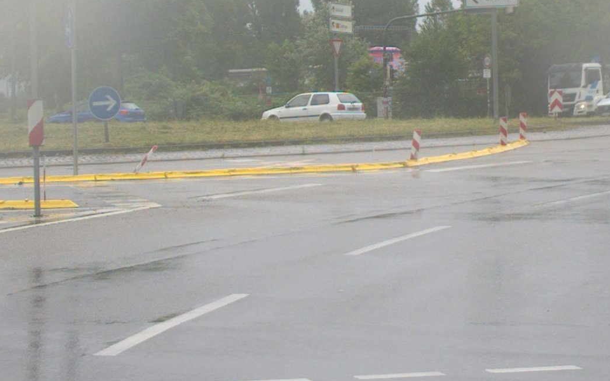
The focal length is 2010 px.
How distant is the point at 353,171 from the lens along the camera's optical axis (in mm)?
29383

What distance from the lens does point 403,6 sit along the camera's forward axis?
45.8 meters

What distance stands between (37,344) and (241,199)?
3260 mm

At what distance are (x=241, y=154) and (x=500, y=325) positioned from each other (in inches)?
555

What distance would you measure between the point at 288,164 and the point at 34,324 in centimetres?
1044

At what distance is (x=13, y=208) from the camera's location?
2236cm

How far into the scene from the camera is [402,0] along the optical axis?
46183 millimetres

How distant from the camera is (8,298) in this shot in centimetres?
2135

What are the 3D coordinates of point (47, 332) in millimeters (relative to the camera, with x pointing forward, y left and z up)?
(21497, 2738, -1500)

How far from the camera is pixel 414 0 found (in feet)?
150

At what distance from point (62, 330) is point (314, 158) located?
11.5 meters

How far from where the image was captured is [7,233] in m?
19.2

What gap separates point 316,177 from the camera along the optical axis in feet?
92.5

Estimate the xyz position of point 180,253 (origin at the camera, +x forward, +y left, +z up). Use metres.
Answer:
(21.52, 1.33, -0.67)

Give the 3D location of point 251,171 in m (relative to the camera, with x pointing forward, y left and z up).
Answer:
(28.81, 0.76, 0.28)

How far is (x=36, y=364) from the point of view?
2149 centimetres
